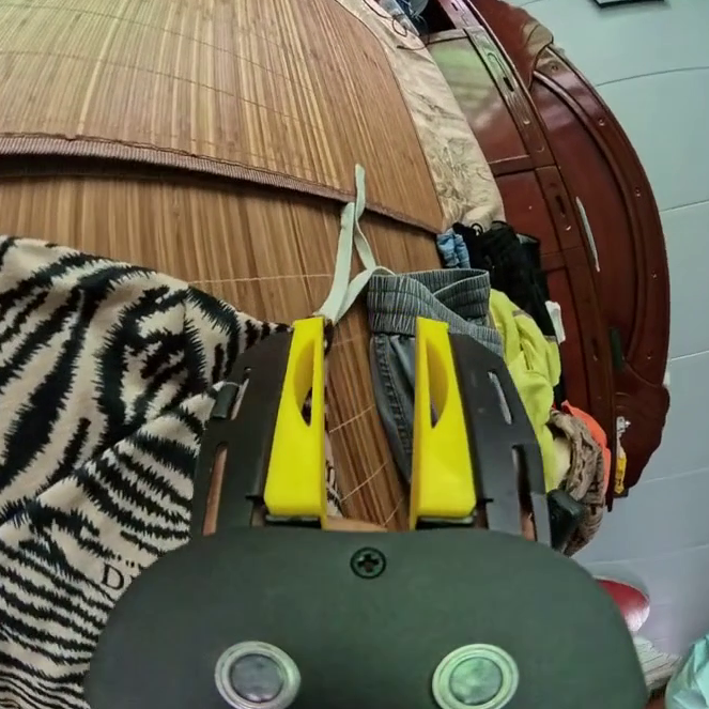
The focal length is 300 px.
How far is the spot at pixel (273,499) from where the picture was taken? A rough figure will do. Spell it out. Seven centimetres
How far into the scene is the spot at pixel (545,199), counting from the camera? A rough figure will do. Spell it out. Ninety centimetres
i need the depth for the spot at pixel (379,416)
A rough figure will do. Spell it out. Thirty-three centimetres
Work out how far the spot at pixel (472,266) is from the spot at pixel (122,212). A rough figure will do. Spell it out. Sixty-three centimetres
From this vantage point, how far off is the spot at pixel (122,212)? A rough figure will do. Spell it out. Fifteen centimetres
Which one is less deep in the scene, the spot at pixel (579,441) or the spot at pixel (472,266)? The spot at pixel (579,441)
